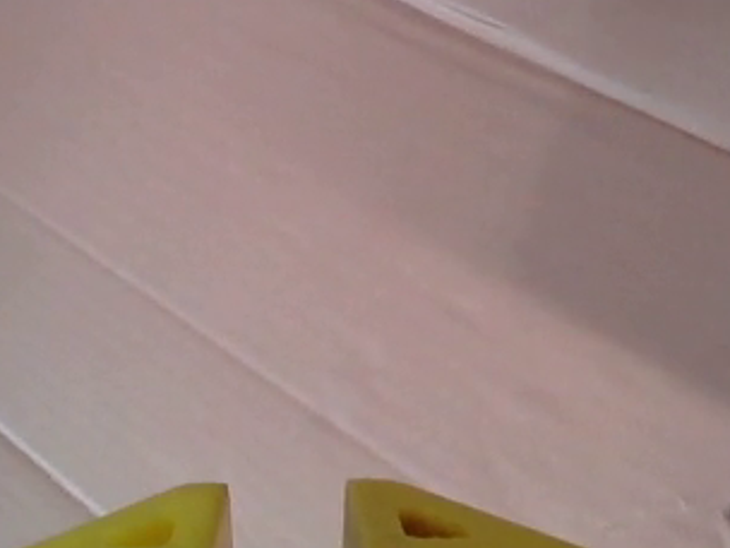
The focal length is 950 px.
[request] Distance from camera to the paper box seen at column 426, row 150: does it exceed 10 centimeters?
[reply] Yes
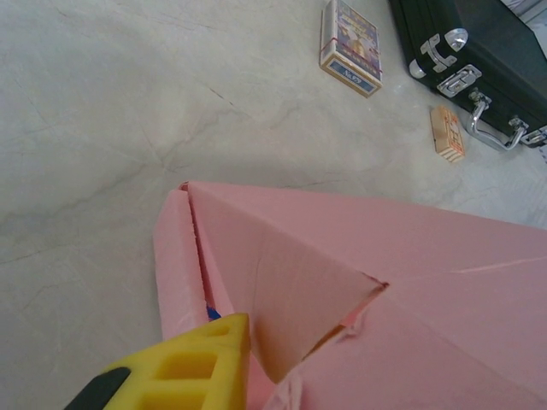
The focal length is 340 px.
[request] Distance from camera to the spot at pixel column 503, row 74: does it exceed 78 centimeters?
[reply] No
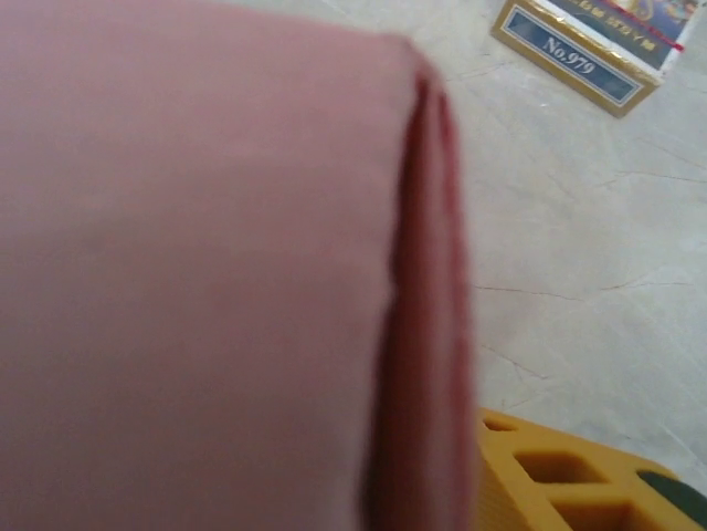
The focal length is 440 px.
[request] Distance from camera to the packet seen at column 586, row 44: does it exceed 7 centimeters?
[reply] Yes
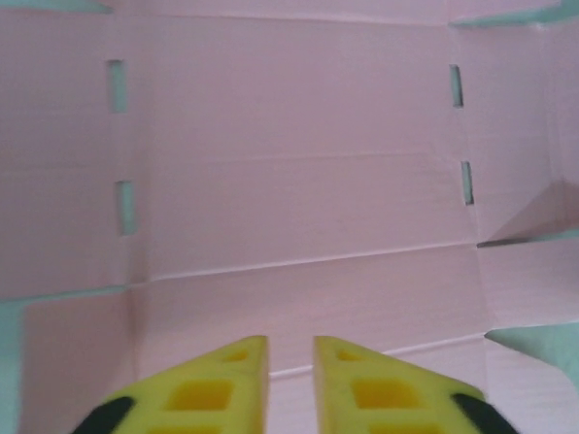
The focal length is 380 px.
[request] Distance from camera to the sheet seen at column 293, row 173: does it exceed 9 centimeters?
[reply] Yes
